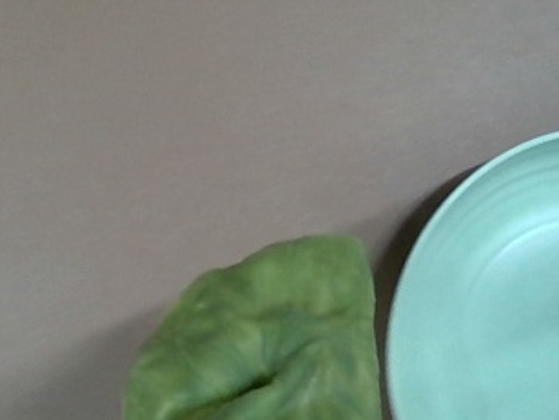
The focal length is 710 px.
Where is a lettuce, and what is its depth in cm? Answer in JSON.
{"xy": [262, 388], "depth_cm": 15.4}
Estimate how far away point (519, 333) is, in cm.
31.5
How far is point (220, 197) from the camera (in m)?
0.313
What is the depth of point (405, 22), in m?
0.323
